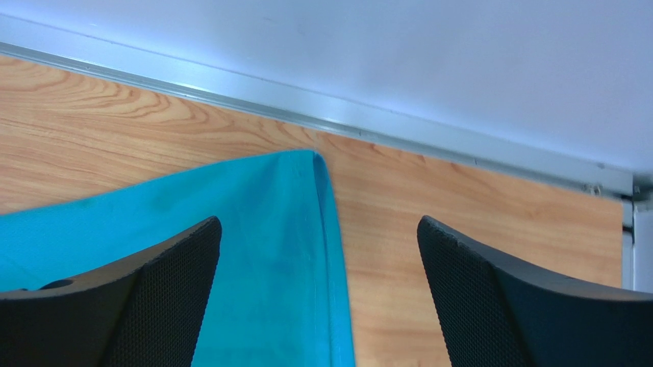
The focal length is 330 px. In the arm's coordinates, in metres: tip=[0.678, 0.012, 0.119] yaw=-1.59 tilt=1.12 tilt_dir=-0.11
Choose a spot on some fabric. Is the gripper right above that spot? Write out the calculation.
Fabric: pixel (277, 322)
Where the gripper would land: (300, 234)
Gap right in the image ≈ -0.015 m
Gap up in the image ≈ -0.060 m
Image right, in the arm's axes = (cos(yaw), sin(yaw)) = (cos(-1.59), sin(-1.59)) = (-0.019, -1.000)
Image up, in the arm's axes = (-sin(yaw), cos(yaw)) = (1.000, -0.019)
Move = gap right × image right + gap up × image up = -0.015 × (-0.019, -1.000) + (-0.060) × (1.000, -0.019) = (-0.060, 0.016) m
New position = tip + move = (0.678, 0.012) + (-0.060, 0.016) = (0.618, 0.028) m
Distance to move = √((-0.060)² + 0.016²) = 0.062 m
Lined up (within 0.02 m)? 0.062 ≥ 0.02, so no
